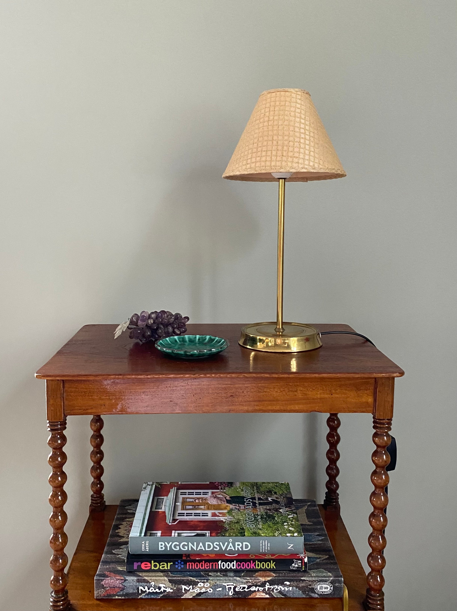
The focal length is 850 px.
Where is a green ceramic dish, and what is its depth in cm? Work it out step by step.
Pixel: (191, 346)
Endpoints: (155, 346), (228, 344)
Size in pixels = sqrt((228 - 155)**2 + (346 - 344)**2) = 73 px
Actual size ~ 10.8 cm
Depth = focal length * actual size / size in pixels = 850 * 10.8 / 73 = 125.8 cm
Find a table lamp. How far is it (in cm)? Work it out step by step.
Pixel: (281, 161)
Endpoints: (279, 351), (285, 89)
Size in pixels = sqrt((285 - 279)**2 + (351 - 89)**2) = 262 px
Actual size ~ 37.1 cm
Depth = focal length * actual size / size in pixels = 850 * 37.1 / 262 = 120.4 cm
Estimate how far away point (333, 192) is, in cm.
147.5
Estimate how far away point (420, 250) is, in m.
1.50
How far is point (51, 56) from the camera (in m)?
1.43
